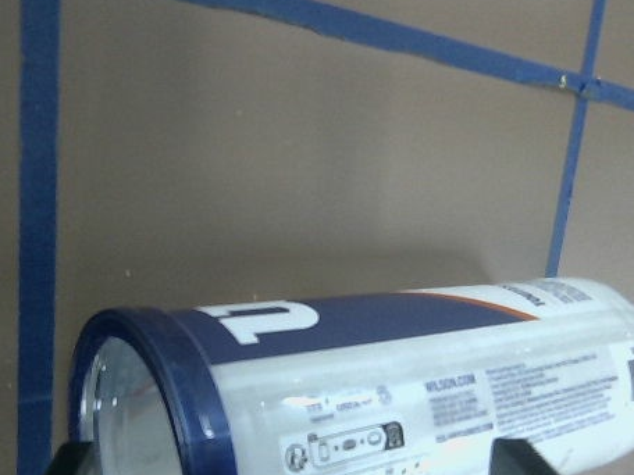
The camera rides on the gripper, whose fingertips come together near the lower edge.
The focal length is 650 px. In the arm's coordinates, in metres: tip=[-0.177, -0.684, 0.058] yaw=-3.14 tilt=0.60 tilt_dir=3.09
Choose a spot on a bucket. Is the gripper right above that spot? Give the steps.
Bucket: pixel (387, 427)
Going straight down, the gripper lands at: (291, 456)
Error right in the image ~ 0.016 m
Error up in the image ~ 0.009 m
Image right, in the arm's axes = (cos(yaw), sin(yaw)) = (cos(-3.14), sin(-3.14)) = (-1.000, -0.002)
Image up, in the arm's axes = (-sin(yaw), cos(yaw)) = (0.002, -1.000)
Move = error right * image right + error up * image up = 0.016 * (-1.000, -0.002) + 0.009 * (0.002, -1.000) = (-0.016, -0.009) m
New position = tip + move = (-0.177, -0.684) + (-0.016, -0.009) = (-0.193, -0.693) m
Distance to move = sqrt((-0.016)**2 + (-0.009)**2) = 0.018 m
Lined up (within 0.02 m)? 0.018 < 0.02, so yes
